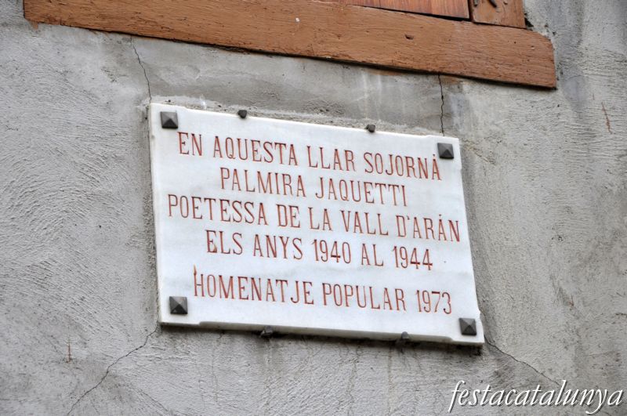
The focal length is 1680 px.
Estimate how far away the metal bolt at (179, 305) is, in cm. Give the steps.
Endpoints: (178, 296), (178, 315)
Physical size ≈ 3.1 cm
Size in the image = 315 - 296 = 19 px
Distance = focal length × physical size / size in the image = 1680 × 3.1 / 19 = 274.1 cm
